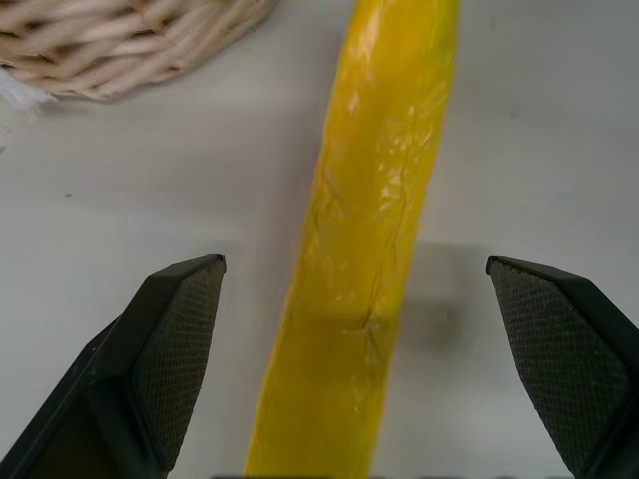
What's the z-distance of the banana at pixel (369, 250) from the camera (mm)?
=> 92 millimeters.
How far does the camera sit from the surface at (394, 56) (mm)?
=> 92 millimeters.
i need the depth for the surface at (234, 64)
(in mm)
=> 135 millimeters.
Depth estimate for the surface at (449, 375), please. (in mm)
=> 99 millimeters.
